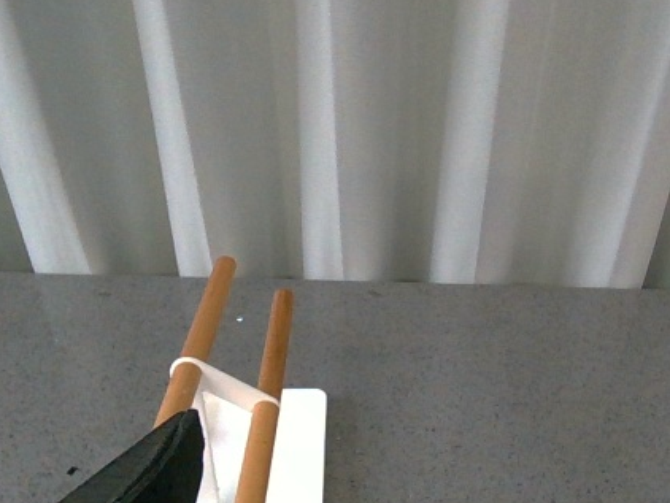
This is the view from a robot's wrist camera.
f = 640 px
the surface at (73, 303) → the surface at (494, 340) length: 42 centimetres
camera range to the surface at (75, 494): 8 centimetres
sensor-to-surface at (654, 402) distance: 51 centimetres
